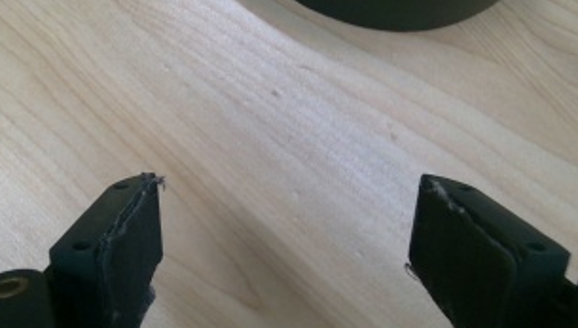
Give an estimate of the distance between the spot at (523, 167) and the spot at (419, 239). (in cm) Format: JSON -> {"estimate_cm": 9.8}
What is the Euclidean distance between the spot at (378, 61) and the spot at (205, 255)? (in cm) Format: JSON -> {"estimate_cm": 9.9}
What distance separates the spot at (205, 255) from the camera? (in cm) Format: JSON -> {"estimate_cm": 14.0}
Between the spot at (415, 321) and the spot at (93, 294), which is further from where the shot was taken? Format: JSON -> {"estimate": "spot at (415, 321)"}
